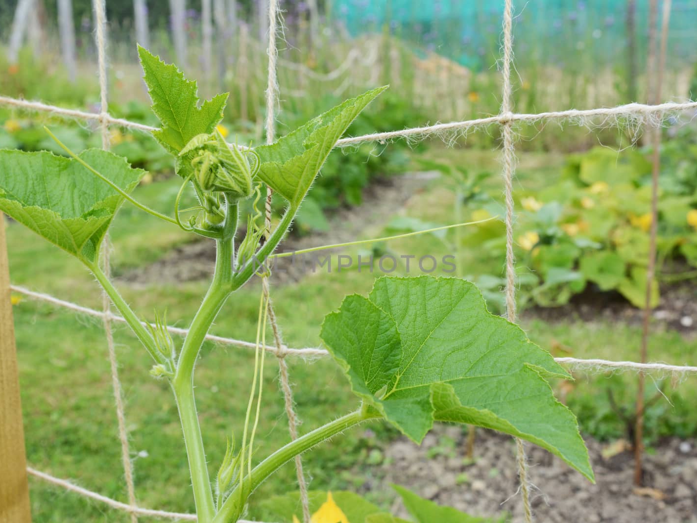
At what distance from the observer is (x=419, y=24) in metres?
7.56

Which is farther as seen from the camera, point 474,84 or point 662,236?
point 474,84

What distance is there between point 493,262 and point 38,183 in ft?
8.45

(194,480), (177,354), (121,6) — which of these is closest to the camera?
(194,480)

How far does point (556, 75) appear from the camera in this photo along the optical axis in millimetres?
6472

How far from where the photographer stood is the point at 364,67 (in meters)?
6.11

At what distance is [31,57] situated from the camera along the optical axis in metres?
6.47

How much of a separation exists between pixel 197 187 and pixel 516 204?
282cm

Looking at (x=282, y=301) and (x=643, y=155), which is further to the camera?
(x=643, y=155)

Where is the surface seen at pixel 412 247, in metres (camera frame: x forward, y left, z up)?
(3.34, -0.29, 0.06)

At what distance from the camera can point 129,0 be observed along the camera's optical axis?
1097cm

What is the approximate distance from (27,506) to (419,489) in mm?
992

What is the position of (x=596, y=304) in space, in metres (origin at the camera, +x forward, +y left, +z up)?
(2.83, -0.96, -0.17)

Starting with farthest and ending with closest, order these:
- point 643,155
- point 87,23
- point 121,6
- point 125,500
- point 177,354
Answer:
point 121,6
point 87,23
point 643,155
point 177,354
point 125,500

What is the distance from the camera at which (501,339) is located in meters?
0.67

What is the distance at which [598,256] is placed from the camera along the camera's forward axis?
276cm

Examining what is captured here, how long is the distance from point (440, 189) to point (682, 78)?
355cm

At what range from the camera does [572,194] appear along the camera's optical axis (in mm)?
3029

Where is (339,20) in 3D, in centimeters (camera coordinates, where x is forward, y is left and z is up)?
(638, 8, 212)

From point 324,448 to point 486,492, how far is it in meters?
0.47

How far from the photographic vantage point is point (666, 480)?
5.80ft

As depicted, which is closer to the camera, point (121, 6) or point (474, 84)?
point (474, 84)

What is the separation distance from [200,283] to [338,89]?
2.72 metres
